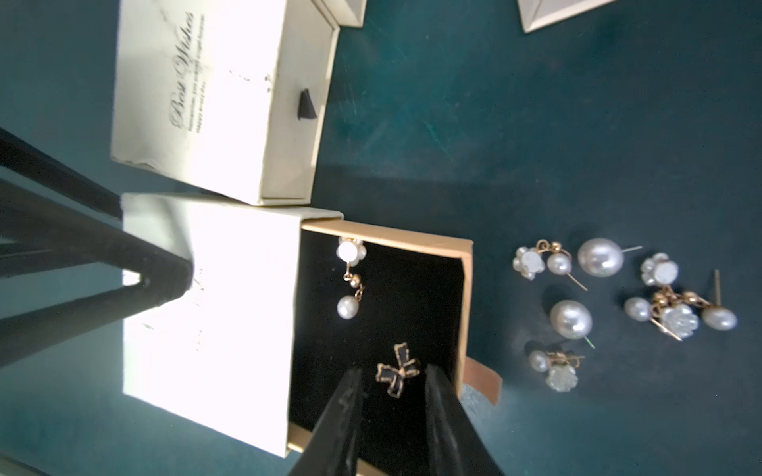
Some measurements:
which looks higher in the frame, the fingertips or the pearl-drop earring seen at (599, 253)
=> The pearl-drop earring seen at (599, 253) is higher in the frame.
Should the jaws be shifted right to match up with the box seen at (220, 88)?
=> no
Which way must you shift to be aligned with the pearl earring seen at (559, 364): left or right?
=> For the pearl earring seen at (559, 364), it's right.
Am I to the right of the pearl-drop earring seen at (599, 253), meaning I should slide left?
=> no
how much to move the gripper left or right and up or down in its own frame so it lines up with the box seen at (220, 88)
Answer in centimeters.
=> Move the gripper 6.3cm left and 8.9cm up.
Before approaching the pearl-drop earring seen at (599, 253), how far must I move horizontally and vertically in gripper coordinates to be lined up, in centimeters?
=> You'd move 8.0cm right and 3.7cm up.
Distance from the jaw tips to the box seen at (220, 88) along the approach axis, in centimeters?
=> 5.2cm or so.
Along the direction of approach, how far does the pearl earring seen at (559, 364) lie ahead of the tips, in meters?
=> Around 0.016m to go.
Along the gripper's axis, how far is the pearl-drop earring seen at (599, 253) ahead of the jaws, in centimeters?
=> Roughly 2.4cm ahead of the tips.
